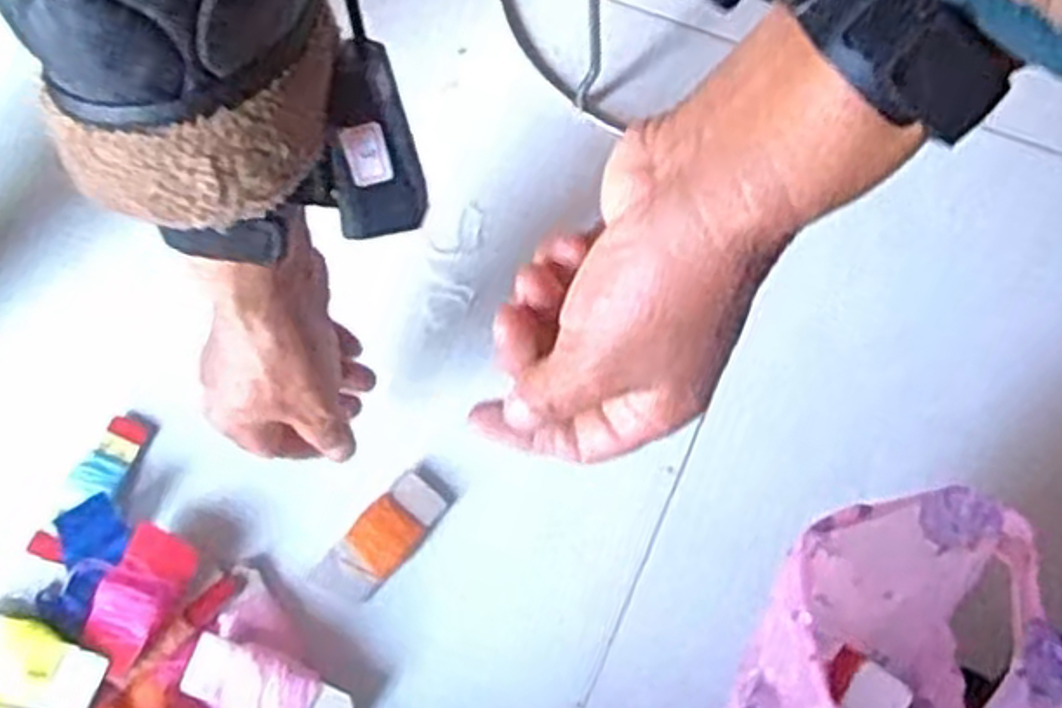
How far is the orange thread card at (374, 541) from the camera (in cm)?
57.1
